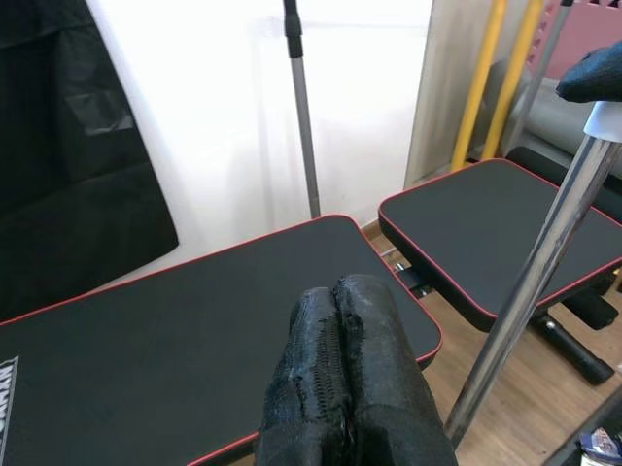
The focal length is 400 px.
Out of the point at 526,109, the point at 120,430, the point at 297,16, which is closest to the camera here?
the point at 120,430

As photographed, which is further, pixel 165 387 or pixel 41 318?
pixel 41 318

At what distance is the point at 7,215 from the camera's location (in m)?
0.531

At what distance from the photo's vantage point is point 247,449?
38.2 centimetres

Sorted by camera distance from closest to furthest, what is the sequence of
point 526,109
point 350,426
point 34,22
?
1. point 350,426
2. point 34,22
3. point 526,109

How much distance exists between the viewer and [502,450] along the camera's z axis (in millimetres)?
805

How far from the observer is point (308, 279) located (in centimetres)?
53.4

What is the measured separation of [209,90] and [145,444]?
0.546 metres

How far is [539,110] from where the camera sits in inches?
43.65

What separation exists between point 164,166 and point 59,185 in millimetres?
183

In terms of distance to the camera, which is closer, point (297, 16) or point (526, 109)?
point (297, 16)

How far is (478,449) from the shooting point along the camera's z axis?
80.6cm

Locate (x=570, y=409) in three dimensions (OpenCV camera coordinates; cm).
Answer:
(56.6, 39.7, 87.0)

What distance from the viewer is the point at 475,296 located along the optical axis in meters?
0.522

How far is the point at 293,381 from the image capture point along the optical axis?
6.7 cm

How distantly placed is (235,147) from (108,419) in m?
0.528

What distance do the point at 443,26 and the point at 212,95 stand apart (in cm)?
72.7

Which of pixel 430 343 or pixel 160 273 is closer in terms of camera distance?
pixel 430 343

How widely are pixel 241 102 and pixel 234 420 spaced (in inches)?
21.86

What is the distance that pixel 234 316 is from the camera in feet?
1.608

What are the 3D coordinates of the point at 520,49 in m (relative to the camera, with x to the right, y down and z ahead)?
(0.577, -0.513, 1.103)

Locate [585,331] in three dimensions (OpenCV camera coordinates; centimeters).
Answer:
(71.2, 26.5, 103.2)
